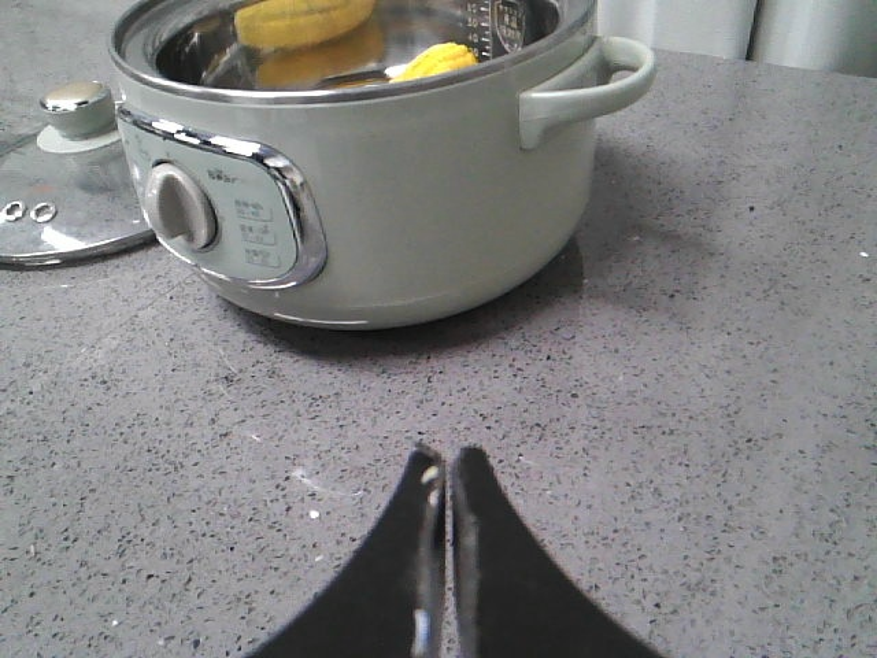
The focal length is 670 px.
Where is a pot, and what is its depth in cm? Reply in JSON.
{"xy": [343, 198], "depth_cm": 27.8}
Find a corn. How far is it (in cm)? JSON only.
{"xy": [272, 23], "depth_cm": 41.7}
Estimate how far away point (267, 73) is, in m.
0.428
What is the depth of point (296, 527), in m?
0.269
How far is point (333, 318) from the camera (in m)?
0.323
